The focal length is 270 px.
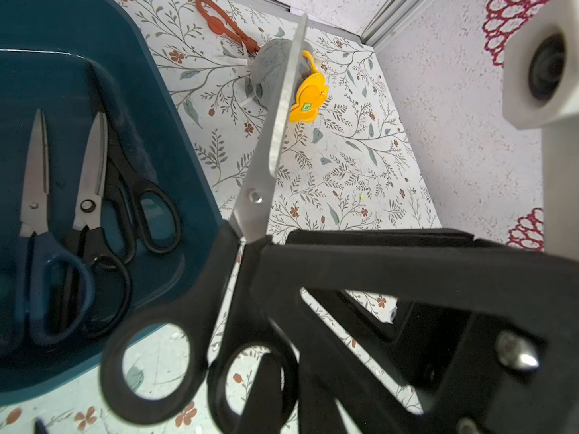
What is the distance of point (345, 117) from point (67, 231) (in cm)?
40.2

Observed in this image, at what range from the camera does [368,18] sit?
0.58 meters

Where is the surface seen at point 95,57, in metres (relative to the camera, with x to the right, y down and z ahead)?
(-0.174, -0.134, 0.244)

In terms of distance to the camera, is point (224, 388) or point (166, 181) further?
point (166, 181)

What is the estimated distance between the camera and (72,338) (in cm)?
18.8

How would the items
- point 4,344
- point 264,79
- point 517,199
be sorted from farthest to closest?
point 517,199
point 264,79
point 4,344

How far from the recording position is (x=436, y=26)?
0.52 meters

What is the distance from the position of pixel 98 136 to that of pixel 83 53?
0.254 feet

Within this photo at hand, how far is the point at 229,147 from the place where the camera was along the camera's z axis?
0.31 meters

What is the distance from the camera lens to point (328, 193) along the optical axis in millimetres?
378

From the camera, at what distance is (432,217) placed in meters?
0.53

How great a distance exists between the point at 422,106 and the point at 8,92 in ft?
2.05

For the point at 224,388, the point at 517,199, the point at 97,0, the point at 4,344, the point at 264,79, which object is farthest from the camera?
the point at 517,199

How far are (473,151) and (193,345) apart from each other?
0.59 m

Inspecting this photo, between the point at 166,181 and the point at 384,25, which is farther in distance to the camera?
the point at 384,25

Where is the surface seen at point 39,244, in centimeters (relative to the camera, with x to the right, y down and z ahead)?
(-17.5, 1.8, 19.4)

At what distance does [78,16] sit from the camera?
22.0 cm

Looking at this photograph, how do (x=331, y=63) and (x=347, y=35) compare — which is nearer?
(x=331, y=63)

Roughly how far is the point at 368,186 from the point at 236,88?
24.2cm

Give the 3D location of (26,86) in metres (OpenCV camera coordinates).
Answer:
(-0.210, -0.098, 0.219)

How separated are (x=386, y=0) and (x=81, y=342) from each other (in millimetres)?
710

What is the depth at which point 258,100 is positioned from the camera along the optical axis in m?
0.35

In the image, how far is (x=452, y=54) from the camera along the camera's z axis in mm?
503
